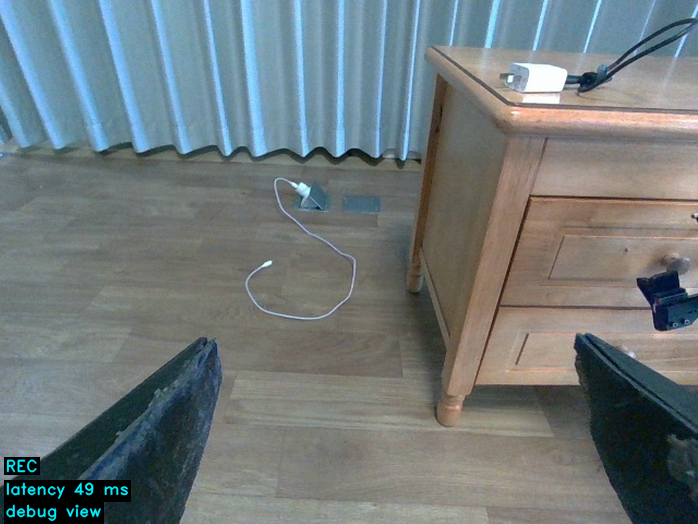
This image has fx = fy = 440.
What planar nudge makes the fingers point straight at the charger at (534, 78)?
right 18.0 centimeters and up 1.7 centimeters
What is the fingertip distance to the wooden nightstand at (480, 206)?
approx. 44.8 centimeters
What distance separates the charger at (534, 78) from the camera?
approx. 43.7 centimeters
